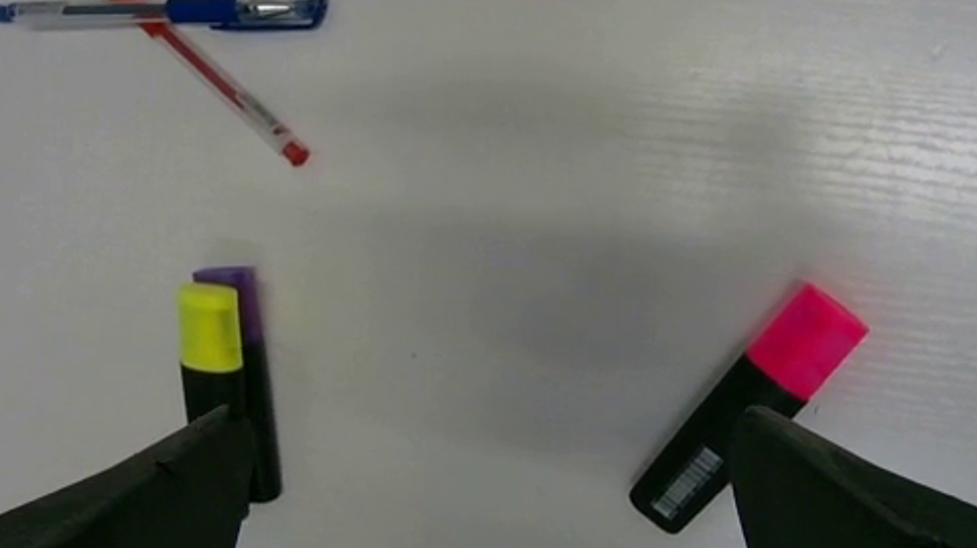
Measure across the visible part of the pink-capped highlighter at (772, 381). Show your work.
True size ≈ 10.3 cm
Edge pixels: (655, 521), (838, 304)
Apparent size = sqrt((838 - 655)^2 + (521 - 304)^2) = 284 px
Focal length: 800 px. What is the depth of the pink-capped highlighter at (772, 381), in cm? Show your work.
Distance = focal length * true size / apparent size = 800 * 10.3 / 284 = 29.0 cm
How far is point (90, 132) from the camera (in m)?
0.355
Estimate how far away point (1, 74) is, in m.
0.363
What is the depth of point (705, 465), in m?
0.287
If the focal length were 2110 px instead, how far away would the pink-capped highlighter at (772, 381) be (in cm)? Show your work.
Distance = focal length * true size / apparent size = 2110 * 10.3 / 284 = 76.5 cm
